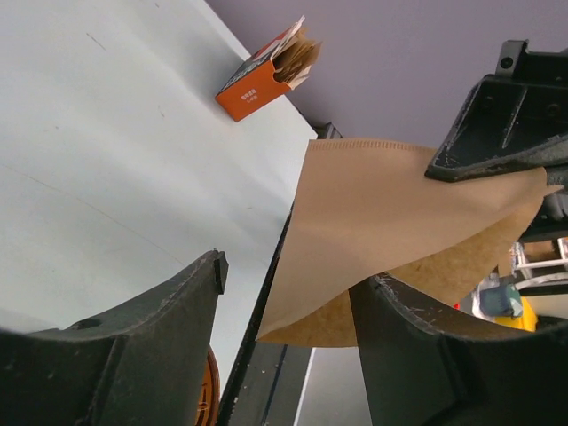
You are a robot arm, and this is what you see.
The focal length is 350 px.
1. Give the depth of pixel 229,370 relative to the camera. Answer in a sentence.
The distance between the lens and pixel 229,370 is 47.2 centimeters.
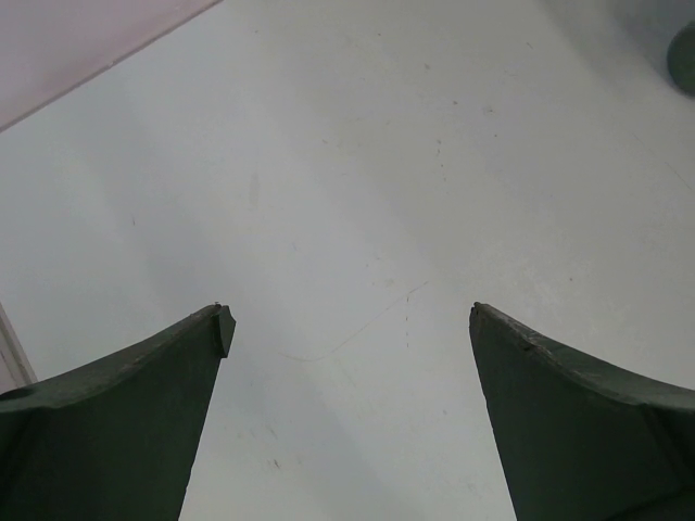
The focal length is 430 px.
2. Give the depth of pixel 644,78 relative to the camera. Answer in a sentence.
The distance between the lens and pixel 644,78 is 44.2 centimeters.
